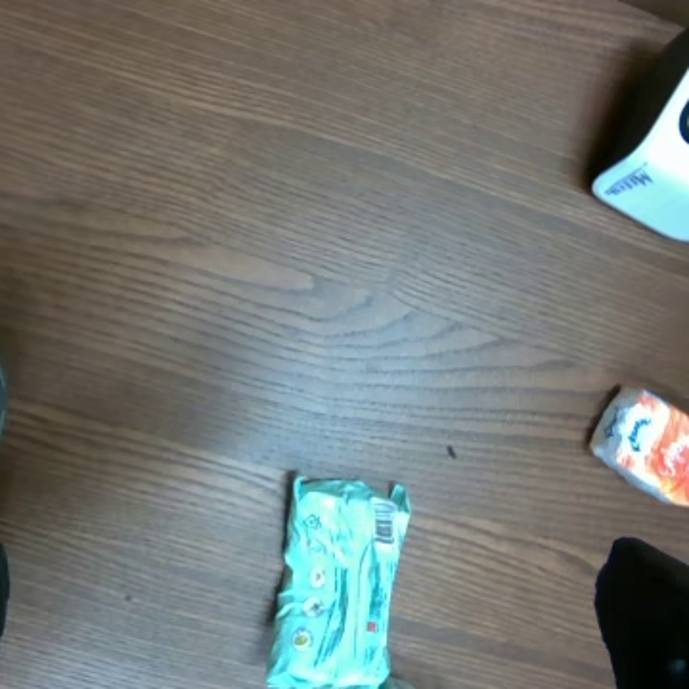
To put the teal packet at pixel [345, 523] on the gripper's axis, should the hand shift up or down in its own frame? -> down
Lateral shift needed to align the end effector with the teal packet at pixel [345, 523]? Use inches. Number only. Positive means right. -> +1.2
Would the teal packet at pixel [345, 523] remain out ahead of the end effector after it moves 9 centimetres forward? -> Yes.
